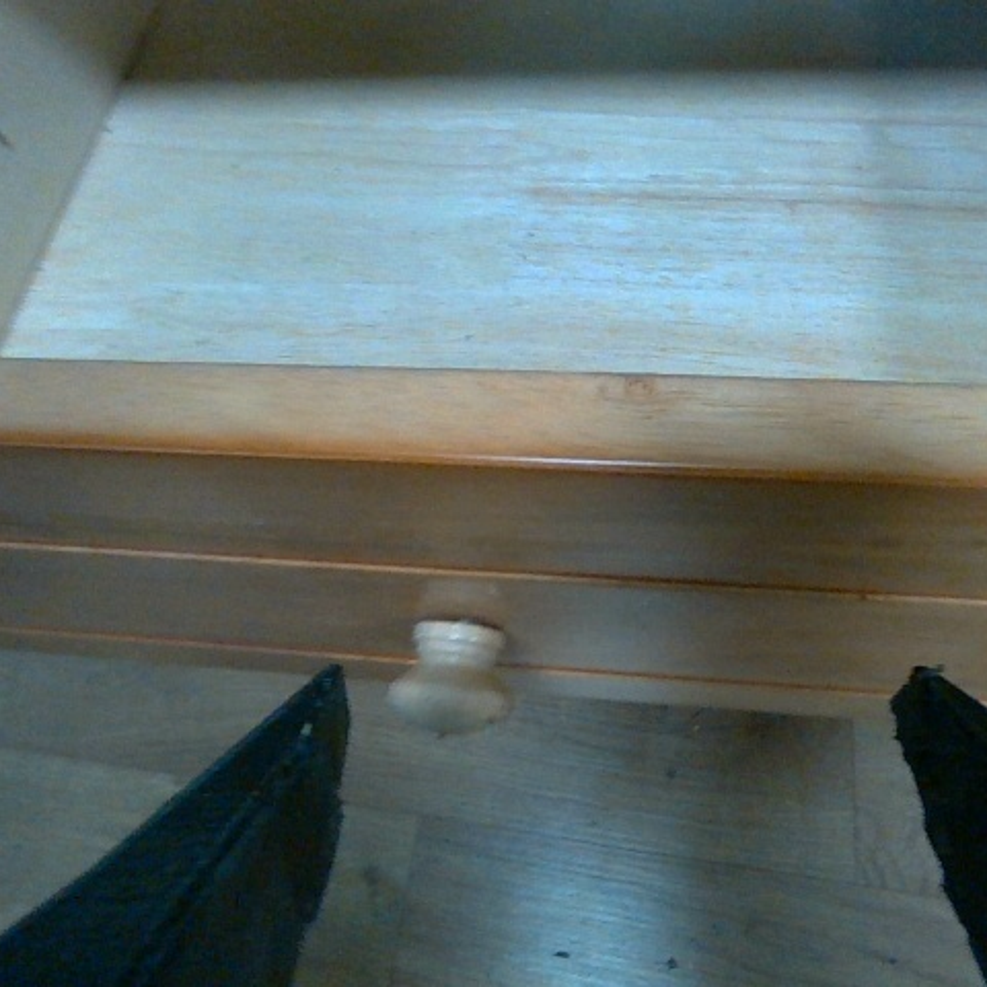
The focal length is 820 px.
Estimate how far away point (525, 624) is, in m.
0.161
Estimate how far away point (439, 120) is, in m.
0.278
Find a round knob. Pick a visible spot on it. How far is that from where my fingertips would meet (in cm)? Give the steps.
Where the fingertips would meet: pixel (608, 687), depth ~ 10.0 cm
Round knob: pixel (453, 693), depth ~ 15.1 cm
Forward = object depth - fingertip depth = 15.1 - 10.0 = 5.1 cm
Right of the fingertips ~ -2.5 cm
Down from the fingertips ~ 1.3 cm
Straight-line distance = sqrt(forward**2 + right**2 + down**2) = sqrt(5.1**2 + (-2.5)**2 + 1.3**2) = 5.8 cm
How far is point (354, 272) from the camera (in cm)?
25.3
